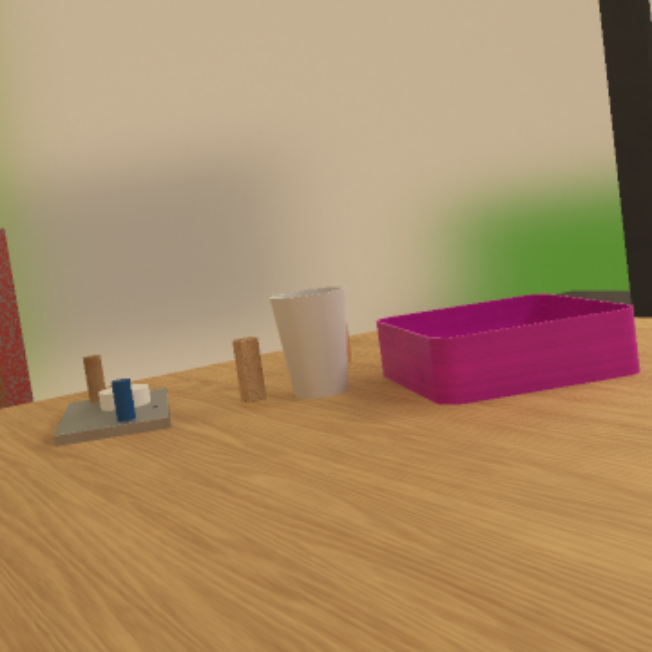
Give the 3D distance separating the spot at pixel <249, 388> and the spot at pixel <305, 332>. Around 9.2 cm
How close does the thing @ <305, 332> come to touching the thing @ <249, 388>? Around 2.3 cm
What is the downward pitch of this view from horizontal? Around 7°
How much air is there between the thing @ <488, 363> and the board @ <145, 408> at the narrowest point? Around 23.6 cm
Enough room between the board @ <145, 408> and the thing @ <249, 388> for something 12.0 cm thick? No
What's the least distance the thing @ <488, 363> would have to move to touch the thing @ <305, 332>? Around 4.2 cm
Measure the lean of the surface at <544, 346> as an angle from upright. Around 0°
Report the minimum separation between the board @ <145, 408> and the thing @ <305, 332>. Around 13.1 cm
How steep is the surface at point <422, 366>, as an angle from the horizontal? Around 90°
